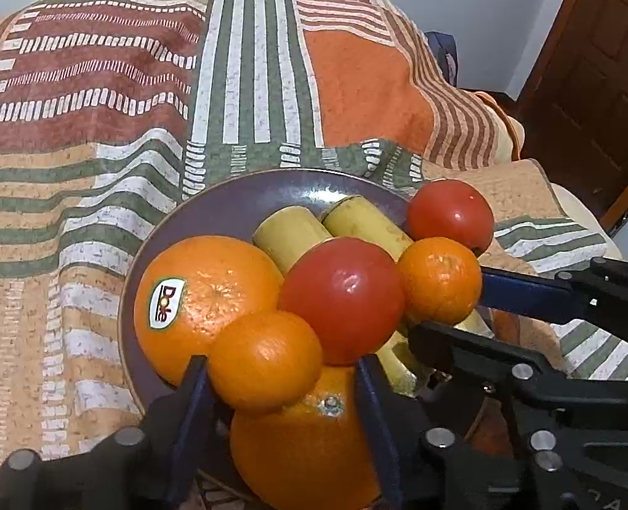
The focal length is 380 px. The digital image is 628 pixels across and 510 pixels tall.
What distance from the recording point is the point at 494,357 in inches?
4.41

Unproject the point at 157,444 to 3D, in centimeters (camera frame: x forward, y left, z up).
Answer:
(7.2, 3.4, -4.2)

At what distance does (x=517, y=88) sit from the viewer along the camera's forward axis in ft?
5.922

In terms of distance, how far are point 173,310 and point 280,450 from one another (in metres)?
0.061

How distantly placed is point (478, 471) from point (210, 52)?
363 millimetres

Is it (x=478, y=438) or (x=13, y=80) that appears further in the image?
(x=13, y=80)

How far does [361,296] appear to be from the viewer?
0.124 m

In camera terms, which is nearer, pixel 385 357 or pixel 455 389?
pixel 385 357

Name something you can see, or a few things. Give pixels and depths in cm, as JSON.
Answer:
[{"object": "small mandarin", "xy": [265, 361], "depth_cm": 9.8}, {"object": "striped patchwork cloth", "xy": [101, 118], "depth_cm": 22.5}, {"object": "dark purple plate", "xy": [225, 198], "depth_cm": 22.2}]

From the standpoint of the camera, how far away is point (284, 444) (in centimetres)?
11.0

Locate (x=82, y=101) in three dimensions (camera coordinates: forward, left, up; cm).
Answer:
(22.3, 16.6, 11.4)

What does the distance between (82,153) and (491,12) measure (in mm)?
1874

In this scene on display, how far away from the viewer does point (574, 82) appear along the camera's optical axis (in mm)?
1469

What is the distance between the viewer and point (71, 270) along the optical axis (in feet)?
0.512

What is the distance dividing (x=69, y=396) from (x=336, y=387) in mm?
129

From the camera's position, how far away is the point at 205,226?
0.208m

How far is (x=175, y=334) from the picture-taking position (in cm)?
12.7

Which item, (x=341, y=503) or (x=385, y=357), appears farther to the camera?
(x=385, y=357)
